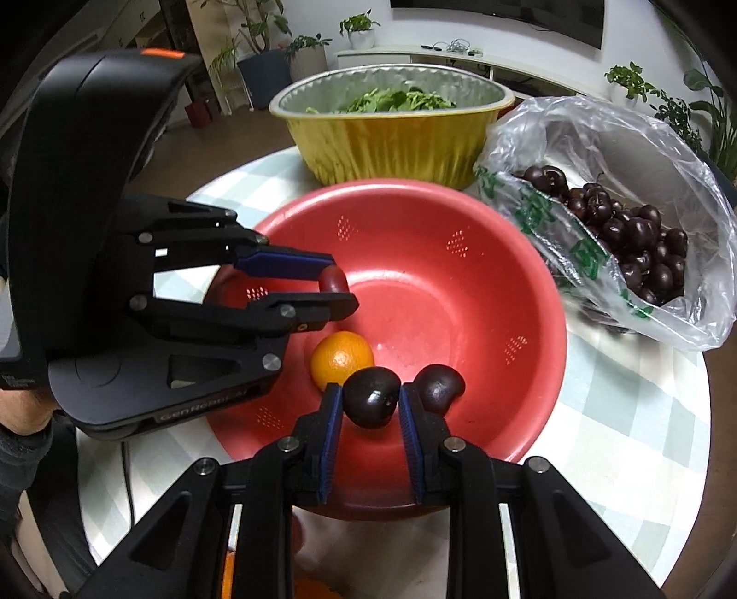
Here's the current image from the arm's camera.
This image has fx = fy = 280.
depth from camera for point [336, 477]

4.2 inches

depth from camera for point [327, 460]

3.0 inches

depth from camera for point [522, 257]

5.5 inches

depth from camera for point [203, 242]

4.7 inches

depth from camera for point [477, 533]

1.7 inches

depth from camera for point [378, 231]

7.8 inches

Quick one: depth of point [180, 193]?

50.4 inches

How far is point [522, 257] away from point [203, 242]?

6.7 inches

